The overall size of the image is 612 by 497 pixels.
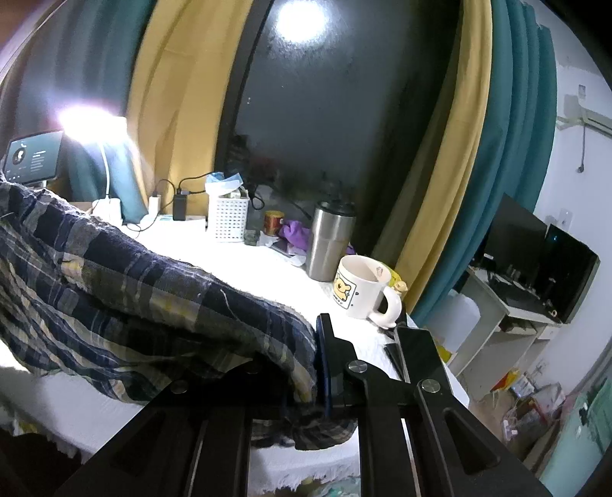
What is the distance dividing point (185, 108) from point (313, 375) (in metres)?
0.617

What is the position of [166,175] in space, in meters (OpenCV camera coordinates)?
(-0.373, -0.232, 0.531)

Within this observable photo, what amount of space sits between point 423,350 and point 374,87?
2.389ft

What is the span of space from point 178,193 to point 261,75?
0.398m

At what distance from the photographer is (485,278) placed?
826 millimetres

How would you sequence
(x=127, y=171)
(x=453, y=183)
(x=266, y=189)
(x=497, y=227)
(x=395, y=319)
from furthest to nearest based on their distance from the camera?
(x=497, y=227)
(x=266, y=189)
(x=453, y=183)
(x=127, y=171)
(x=395, y=319)

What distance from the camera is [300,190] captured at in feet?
2.250

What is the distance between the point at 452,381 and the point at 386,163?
65.6 cm

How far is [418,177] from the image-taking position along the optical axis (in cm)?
64.2

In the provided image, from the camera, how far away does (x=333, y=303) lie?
0.426 m

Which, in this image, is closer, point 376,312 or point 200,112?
point 376,312

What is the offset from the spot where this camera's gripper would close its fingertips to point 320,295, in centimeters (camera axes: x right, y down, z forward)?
(2.9, 2.8, 32.1)

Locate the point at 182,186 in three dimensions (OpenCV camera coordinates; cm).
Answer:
(-32.4, -19.9, 54.8)

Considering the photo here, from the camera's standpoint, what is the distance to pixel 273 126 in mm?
578

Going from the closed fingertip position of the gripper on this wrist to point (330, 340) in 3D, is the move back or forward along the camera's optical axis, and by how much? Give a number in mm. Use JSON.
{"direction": "back", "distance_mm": 36}

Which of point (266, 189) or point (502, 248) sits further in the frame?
point (502, 248)

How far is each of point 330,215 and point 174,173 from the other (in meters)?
0.433

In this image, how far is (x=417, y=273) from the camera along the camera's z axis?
26.10 inches

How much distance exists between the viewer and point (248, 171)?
624 mm

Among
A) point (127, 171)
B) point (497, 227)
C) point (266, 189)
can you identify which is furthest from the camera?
point (497, 227)

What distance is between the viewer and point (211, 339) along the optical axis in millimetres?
69

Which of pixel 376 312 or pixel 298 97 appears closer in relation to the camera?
pixel 376 312

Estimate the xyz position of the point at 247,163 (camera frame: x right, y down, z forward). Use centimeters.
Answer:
(-16.1, -27.4, 61.2)

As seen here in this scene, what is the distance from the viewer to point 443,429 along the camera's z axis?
44 mm

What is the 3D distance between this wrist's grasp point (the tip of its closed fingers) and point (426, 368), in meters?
0.268

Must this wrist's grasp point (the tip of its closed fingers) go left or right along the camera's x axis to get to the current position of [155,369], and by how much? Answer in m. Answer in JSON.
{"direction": "left", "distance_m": 0.057}

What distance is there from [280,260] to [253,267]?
72 millimetres
